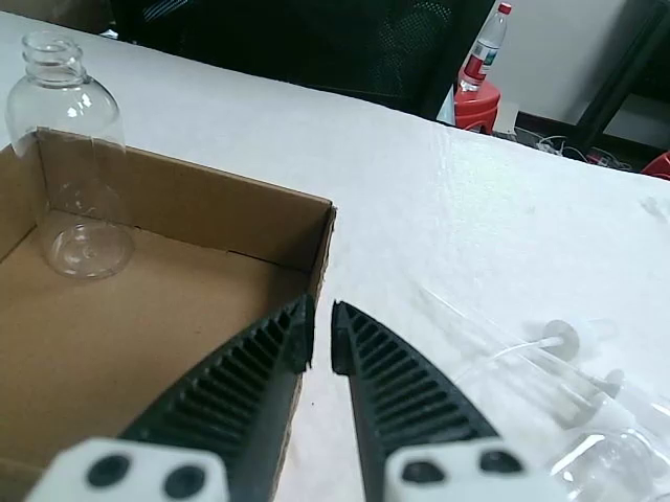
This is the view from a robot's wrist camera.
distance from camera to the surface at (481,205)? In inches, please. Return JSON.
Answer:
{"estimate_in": 14.5}
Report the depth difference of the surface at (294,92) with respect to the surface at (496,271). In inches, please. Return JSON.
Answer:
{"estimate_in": 5.1}
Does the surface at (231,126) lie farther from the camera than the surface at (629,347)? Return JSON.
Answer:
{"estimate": true}
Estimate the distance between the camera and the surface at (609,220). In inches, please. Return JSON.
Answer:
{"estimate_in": 15.1}
